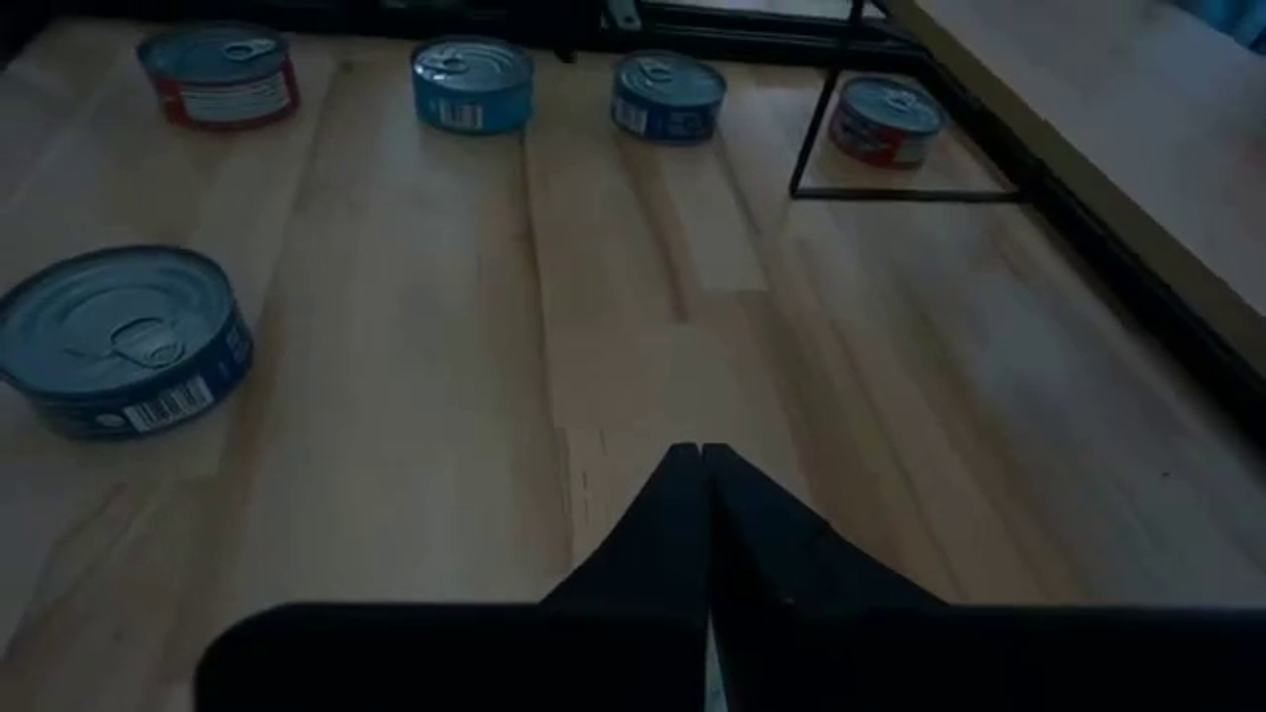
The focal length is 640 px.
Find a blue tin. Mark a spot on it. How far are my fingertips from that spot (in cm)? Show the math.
Where the fingertips would meet: at (701, 469), depth ≈ 10.9 cm
Blue tin: at (471, 70), depth ≈ 43.9 cm
Ahead = object depth − fingertip depth = 43.9 − 10.9 = 33.0 cm
Right of the fingertips ≈ -12.5 cm
Down from the fingertips ≈ -21.7 cm
Total distance = √(ahead² + right² + down²) = √(33.0² + (-12.5)² + (-21.7)²) = 41.4 cm
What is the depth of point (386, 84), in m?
0.472
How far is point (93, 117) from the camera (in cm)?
39.3
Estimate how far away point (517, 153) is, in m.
0.435
